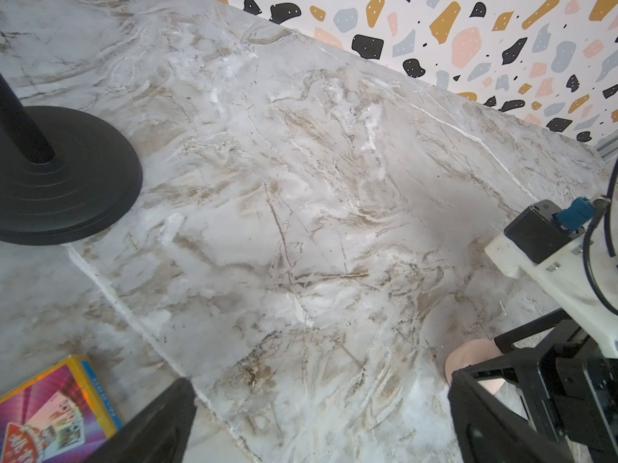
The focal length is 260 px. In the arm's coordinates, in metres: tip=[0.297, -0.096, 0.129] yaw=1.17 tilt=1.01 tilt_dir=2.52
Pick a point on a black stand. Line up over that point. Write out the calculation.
Black stand: at (48, 169)
Going straight down, the gripper lands at: (264, 398)
Error right in the picture: about -0.176 m
Error up in the picture: about 0.139 m
Picture right, in the arm's axes = (cos(yaw), sin(yaw)) = (cos(1.17), sin(1.17)) = (0.390, 0.921)
Picture up, in the arm's axes = (-sin(yaw), cos(yaw)) = (-0.921, 0.390)
Move = error right * picture right + error up * picture up = -0.176 * (0.390, 0.921) + 0.139 * (-0.921, 0.390) = (-0.197, -0.108) m
Goal = tip + move = (0.297, -0.096) + (-0.197, -0.108) = (0.100, -0.204) m
Distance to move = sqrt((-0.197)^2 + (-0.108)^2) = 0.225 m
Lined up to begin with (within 0.02 m)? 0.225 >= 0.02, so no
